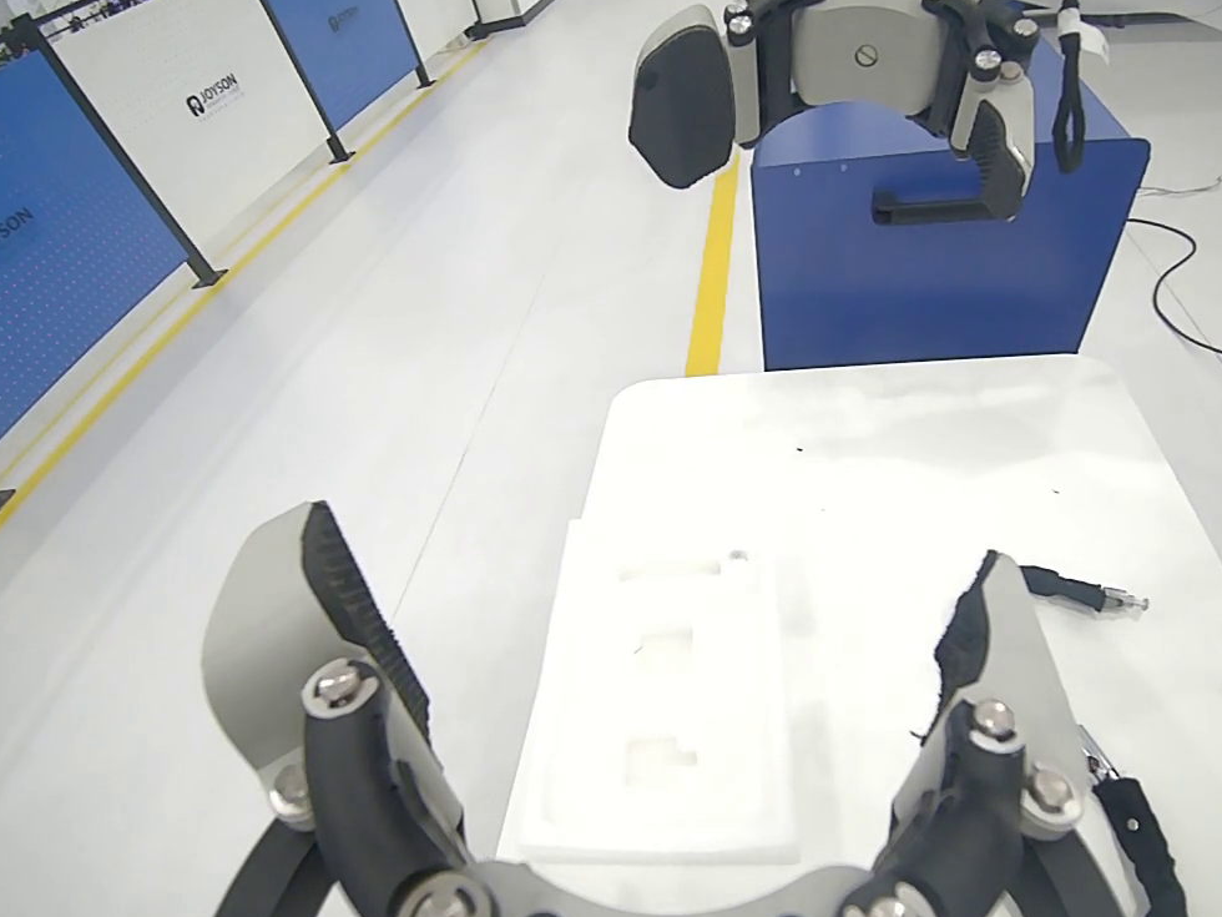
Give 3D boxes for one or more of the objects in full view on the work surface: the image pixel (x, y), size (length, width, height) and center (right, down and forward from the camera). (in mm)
white foam tray: [657, 731]; [293, 196, 39]; [43, 178, 486] mm

